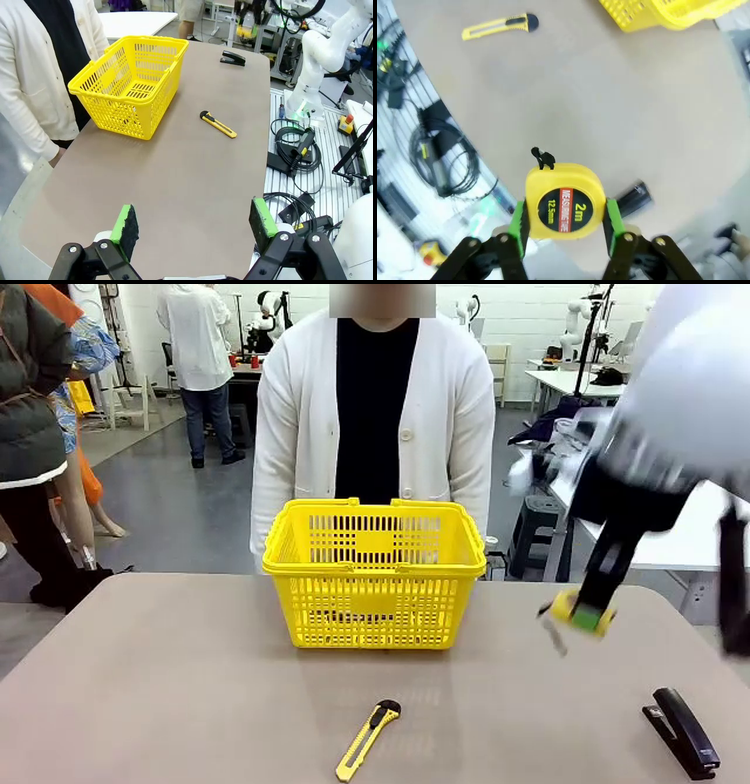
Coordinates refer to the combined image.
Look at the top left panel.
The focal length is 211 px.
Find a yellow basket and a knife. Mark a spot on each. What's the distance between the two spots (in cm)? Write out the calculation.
Yellow basket: at (132, 81), depth: about 79.4 cm
Knife: at (218, 125), depth: about 66.2 cm
Offset in the image plane: about 36.8 cm
Depth offset = 79.4 - 66.2 = 13.2 cm
Distance = sqrt(offset in the image plane^2 + depth offset^2) = sqrt(36.8^2 + 13.2^2) = 39.1 cm
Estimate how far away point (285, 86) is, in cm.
236.6
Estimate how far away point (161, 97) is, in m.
0.569
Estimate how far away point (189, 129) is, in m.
0.662
